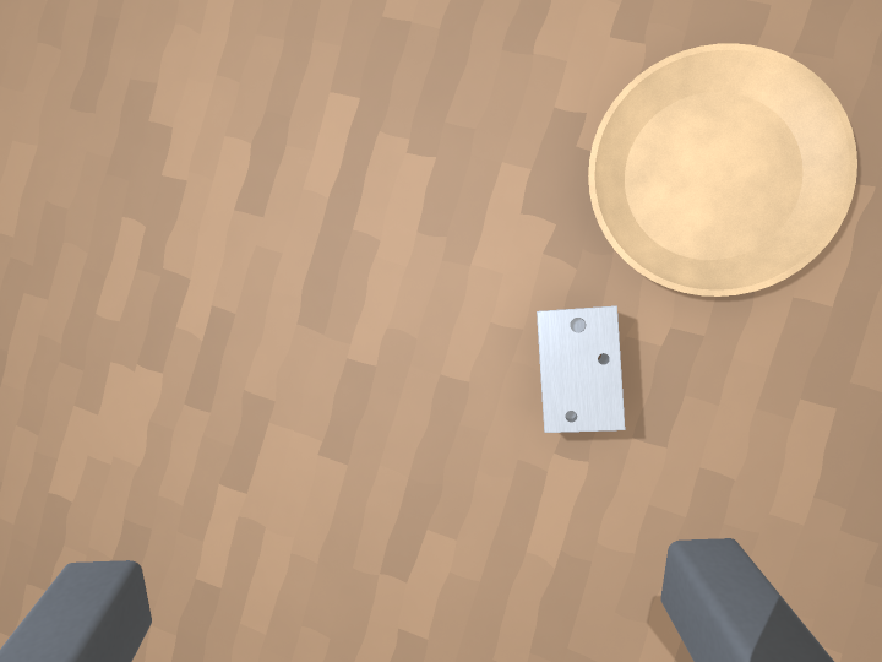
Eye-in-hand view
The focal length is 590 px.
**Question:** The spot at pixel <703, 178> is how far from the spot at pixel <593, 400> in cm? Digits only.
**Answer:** 17.6

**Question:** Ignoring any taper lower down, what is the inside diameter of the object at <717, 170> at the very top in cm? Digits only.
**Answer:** 15.9

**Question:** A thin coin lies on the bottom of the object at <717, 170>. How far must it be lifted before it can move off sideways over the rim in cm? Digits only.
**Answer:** 1.5

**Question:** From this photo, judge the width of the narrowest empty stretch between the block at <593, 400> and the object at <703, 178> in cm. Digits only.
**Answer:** 3.0

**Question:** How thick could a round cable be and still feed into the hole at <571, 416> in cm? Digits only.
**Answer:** 0.8

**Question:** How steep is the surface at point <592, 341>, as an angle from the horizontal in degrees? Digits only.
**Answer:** 0

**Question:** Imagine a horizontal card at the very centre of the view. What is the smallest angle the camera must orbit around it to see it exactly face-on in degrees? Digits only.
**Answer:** 10

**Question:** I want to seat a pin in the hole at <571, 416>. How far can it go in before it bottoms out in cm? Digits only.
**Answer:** 1.4

